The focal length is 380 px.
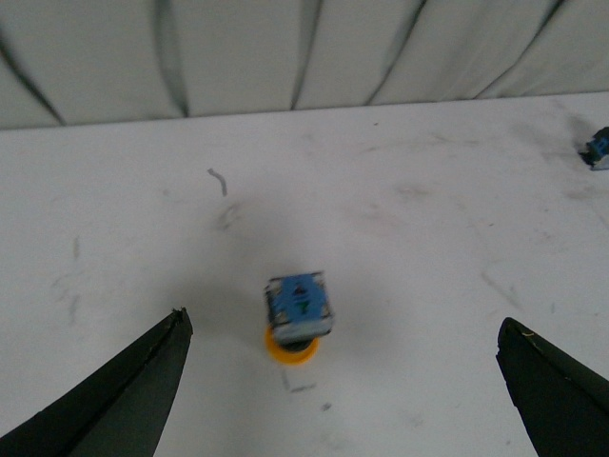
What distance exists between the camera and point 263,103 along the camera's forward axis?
377 millimetres

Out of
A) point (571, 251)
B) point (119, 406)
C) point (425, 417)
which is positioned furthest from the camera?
point (571, 251)

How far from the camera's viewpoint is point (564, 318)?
0.309 meters

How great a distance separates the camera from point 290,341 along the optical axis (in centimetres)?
22.4

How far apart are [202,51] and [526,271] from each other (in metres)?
0.330

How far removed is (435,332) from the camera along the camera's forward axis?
288 millimetres

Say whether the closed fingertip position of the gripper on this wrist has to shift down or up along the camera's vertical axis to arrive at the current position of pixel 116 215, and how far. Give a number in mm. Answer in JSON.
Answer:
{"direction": "up", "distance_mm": 37}

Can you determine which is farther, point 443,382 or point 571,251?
point 571,251

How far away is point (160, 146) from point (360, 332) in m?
0.248

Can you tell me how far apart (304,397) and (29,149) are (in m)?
0.322

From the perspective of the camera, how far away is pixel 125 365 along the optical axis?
0.076 meters

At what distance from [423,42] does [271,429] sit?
0.338 meters

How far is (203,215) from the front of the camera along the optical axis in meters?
0.321

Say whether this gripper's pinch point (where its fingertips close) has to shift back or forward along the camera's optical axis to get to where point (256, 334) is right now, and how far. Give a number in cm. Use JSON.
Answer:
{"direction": "forward", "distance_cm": 17.0}

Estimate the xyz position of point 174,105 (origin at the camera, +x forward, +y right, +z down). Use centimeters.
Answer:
(36.1, -12.4, -12.3)

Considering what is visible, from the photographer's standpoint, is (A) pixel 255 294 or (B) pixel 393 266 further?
(B) pixel 393 266

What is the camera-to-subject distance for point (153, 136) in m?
0.363

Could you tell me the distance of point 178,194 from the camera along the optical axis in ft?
1.082

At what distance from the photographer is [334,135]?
1.282ft

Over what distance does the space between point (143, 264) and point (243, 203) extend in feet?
0.315

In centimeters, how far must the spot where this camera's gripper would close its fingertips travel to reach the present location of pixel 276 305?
11.2

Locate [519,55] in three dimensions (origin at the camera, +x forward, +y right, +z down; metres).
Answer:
(0.387, 0.221, -0.184)

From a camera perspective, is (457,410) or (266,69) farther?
(266,69)

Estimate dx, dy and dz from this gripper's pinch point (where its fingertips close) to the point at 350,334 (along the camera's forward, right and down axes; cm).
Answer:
(17.8, 2.5, 5.3)

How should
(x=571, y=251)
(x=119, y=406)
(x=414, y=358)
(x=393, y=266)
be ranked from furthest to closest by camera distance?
(x=571, y=251)
(x=393, y=266)
(x=414, y=358)
(x=119, y=406)

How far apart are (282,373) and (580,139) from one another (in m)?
0.432

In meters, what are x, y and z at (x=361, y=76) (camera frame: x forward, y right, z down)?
(0.373, 0.056, -0.155)
